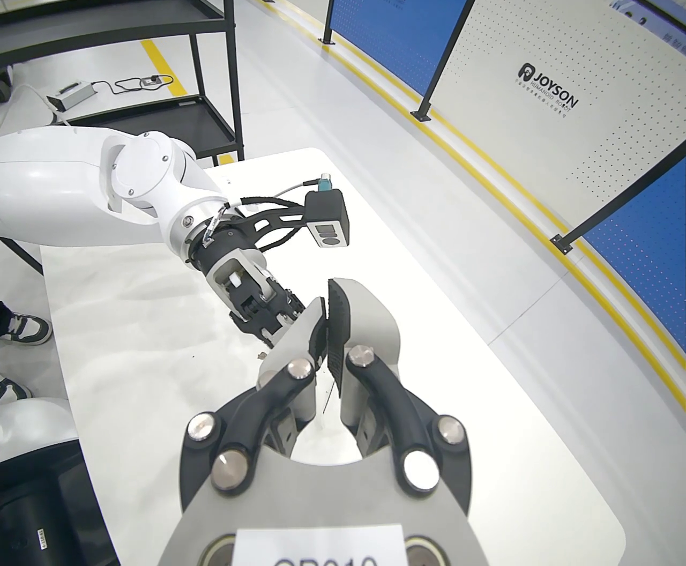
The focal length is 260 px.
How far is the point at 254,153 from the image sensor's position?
5.203ft

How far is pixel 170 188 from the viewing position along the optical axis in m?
0.232

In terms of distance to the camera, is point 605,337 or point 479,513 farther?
point 605,337

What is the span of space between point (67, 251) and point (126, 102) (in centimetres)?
211.0

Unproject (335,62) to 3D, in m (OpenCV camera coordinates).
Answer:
(-0.017, -2.260, 2.484)

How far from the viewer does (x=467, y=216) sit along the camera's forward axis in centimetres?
164.3

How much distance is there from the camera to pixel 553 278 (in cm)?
152.3

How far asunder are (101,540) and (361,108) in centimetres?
260.1

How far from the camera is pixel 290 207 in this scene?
25.1 cm

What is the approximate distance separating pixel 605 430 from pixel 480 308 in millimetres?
797

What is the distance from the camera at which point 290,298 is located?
0.235 meters

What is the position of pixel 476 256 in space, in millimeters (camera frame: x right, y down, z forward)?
(816, -159, 1491)

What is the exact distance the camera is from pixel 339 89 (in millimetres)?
2183

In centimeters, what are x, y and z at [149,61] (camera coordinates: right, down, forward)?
(-161.5, -192.1, 201.0)

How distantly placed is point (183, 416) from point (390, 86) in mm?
2869

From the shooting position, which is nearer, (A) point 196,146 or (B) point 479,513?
(B) point 479,513

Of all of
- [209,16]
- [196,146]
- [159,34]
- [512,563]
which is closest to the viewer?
[512,563]

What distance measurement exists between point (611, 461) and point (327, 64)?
3560 mm

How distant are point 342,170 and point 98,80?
208.9cm

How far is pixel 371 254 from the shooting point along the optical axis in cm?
50.5

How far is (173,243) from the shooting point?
0.780 ft

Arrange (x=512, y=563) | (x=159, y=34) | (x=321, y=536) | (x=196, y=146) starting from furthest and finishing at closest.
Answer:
(x=196, y=146), (x=159, y=34), (x=512, y=563), (x=321, y=536)

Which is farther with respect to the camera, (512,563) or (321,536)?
(512,563)
